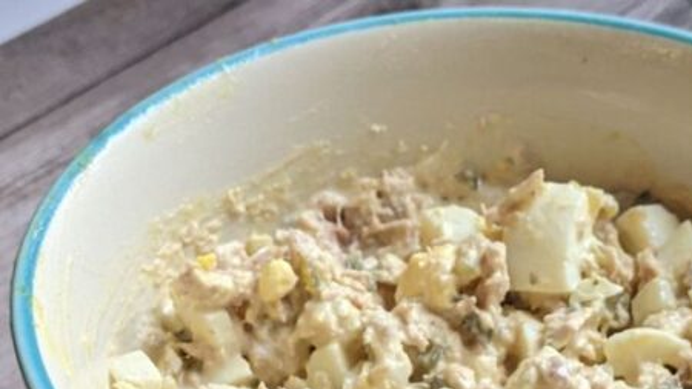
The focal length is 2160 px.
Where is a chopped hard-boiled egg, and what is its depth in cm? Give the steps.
Location: (549, 240)
Opposite edges: (531, 291), (571, 183)
Size in pixels = sqrt((571 - 531)^2 + (291 - 183)^2) = 115 px
Real size ≈ 2.6 cm
Distance = focal length * real size / size in pixels = 2160 * 2.6 / 115 = 48.8 cm
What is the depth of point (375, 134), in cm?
51.9
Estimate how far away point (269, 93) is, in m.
0.500
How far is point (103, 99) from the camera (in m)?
0.614
